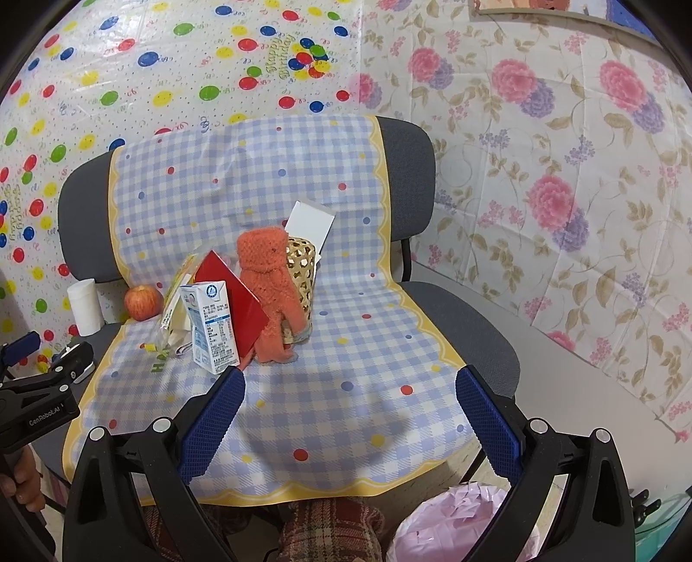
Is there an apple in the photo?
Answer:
Yes, there is an apple in the photo.
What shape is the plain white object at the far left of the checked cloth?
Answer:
A cylinder
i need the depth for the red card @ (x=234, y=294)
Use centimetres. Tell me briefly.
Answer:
It's 29.3 centimeters away.
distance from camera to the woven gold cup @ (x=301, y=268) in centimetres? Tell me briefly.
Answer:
That's 33.7 centimeters.
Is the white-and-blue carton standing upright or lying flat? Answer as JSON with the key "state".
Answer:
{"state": "upright"}
